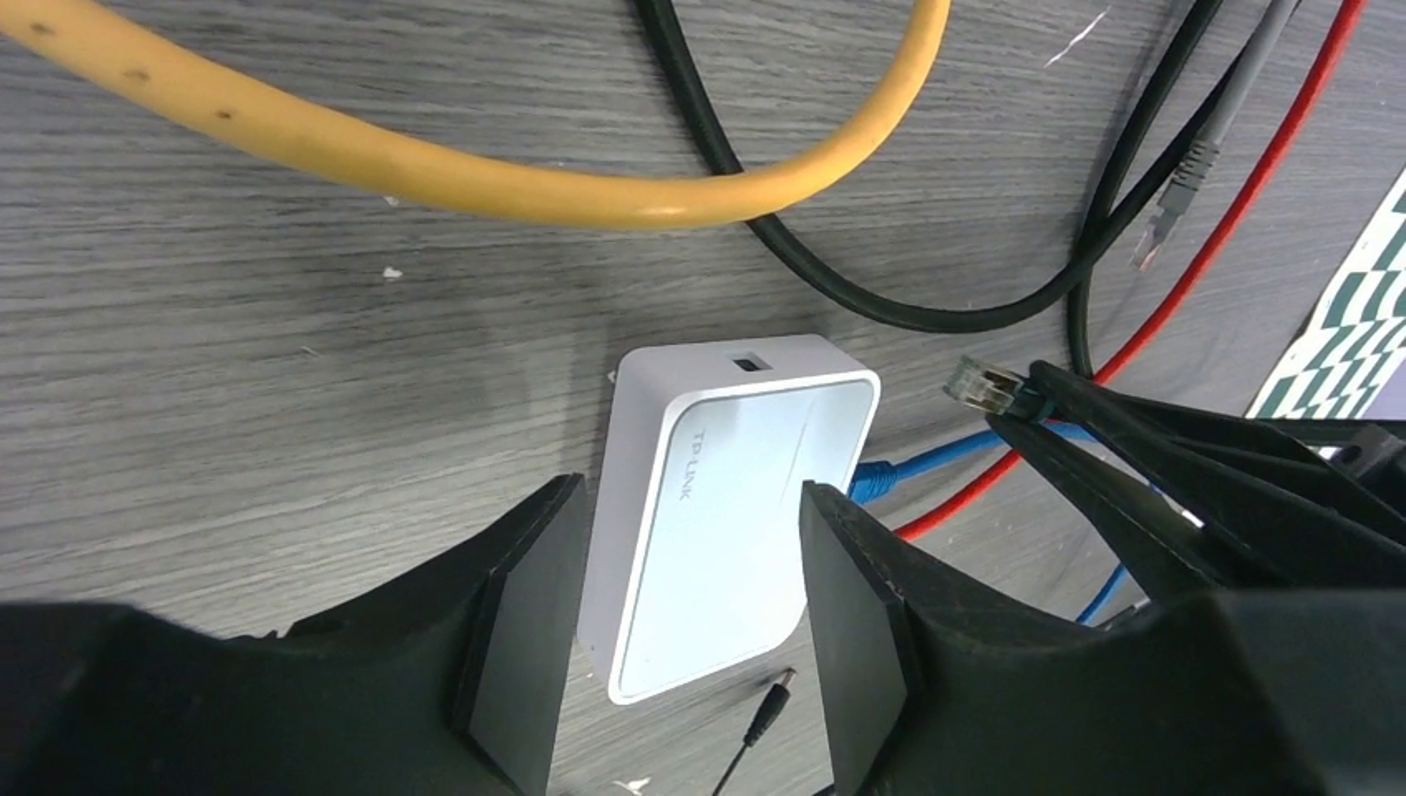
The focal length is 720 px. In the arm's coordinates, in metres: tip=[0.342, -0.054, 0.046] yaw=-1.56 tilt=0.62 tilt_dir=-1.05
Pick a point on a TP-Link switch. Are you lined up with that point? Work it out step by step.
TP-Link switch: at (738, 448)
Going straight down, the gripper lands at: (657, 456)
Offset right in the picture ≈ 0.022 m
Offset up in the picture ≈ -0.006 m
Picture right, in the arm's axes = (cos(yaw), sin(yaw)) = (cos(-1.56), sin(-1.56)) = (0.011, -1.000)
Picture up, in the arm's axes = (-sin(yaw), cos(yaw)) = (1.000, 0.011)
Move = offset right × picture right + offset up × picture up = 0.022 × (0.011, -1.000) + (-0.006) × (1.000, 0.011) = (-0.006, -0.022) m
New position = tip + move = (0.342, -0.054) + (-0.006, -0.022) = (0.336, -0.076) m
Length of the move = √((-0.006)² + (-0.022)²) = 0.023 m
Lined up (within 0.02 m)? 0.023 ≥ 0.02, so no
